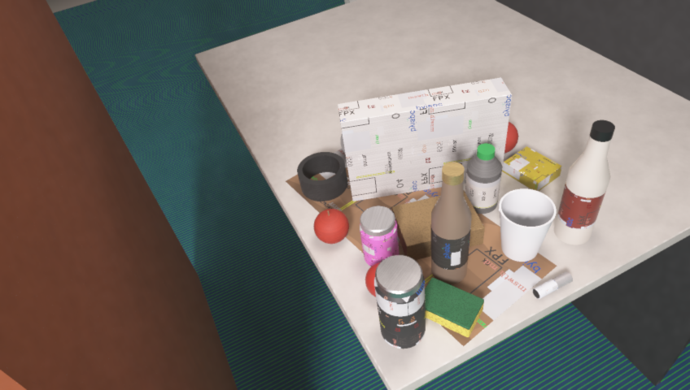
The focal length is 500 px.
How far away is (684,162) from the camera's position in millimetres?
960

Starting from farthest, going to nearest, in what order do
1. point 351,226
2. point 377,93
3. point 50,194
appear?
1. point 377,93
2. point 351,226
3. point 50,194

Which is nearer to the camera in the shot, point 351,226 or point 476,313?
point 476,313

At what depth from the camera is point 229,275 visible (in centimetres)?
208.3

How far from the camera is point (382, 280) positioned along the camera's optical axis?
2.201 feet

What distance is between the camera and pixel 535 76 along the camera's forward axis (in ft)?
4.00

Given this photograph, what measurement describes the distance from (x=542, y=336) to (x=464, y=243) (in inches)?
45.79

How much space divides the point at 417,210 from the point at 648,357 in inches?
44.76

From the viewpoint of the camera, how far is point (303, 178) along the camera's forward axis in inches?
38.92

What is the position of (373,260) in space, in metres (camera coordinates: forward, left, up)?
(0.850, -0.048, -0.111)

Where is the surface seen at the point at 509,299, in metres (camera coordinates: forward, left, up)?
(0.797, -0.262, -0.167)

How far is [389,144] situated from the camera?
90.2cm

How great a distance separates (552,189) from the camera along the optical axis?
95.2 centimetres

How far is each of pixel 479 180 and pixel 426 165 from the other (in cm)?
11.3

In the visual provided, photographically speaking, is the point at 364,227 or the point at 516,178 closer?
the point at 364,227

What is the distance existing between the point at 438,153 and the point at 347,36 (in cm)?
70.0

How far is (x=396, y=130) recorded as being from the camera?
882mm
